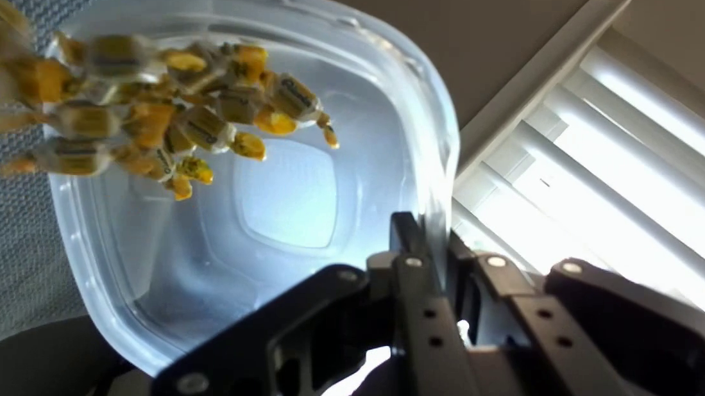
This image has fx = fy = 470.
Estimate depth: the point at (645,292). about 113 mm
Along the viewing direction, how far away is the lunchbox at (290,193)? about 224 mm
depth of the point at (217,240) about 233 mm
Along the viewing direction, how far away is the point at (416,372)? about 79 mm
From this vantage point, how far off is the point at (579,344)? about 89 mm
